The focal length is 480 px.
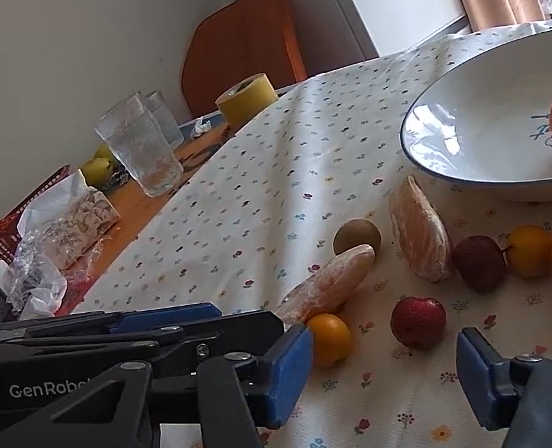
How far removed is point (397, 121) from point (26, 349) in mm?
351

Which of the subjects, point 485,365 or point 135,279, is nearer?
point 485,365

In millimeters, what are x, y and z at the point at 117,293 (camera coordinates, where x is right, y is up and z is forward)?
(-151, -64, 434)

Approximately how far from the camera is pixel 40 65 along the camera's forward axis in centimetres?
123.2

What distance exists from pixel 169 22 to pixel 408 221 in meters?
1.352

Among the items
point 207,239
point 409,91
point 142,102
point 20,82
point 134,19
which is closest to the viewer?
point 207,239

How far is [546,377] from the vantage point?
3.02 inches

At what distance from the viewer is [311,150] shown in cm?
43.4

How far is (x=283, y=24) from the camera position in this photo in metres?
1.121

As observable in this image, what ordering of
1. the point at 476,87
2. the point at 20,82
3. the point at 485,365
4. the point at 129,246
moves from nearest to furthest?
1. the point at 485,365
2. the point at 476,87
3. the point at 129,246
4. the point at 20,82

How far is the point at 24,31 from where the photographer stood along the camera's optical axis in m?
1.185

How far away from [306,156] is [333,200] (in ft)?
0.260

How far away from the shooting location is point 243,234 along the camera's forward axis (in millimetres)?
385

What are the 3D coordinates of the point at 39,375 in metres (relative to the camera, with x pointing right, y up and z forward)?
(-0.071, -0.043, 0.124)

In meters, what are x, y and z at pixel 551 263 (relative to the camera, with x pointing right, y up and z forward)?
(0.121, -0.018, 0.188)

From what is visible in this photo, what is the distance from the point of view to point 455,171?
0.266 meters

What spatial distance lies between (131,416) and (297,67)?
3.704 ft

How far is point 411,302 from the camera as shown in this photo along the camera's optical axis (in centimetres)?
20.3

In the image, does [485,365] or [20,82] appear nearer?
[485,365]

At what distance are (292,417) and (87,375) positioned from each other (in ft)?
0.364

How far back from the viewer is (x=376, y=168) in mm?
358

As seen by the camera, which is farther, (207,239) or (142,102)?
(142,102)

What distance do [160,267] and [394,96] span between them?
27.8 cm
